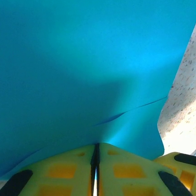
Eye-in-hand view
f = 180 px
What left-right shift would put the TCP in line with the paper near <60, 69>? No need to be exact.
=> Left by 1 cm.
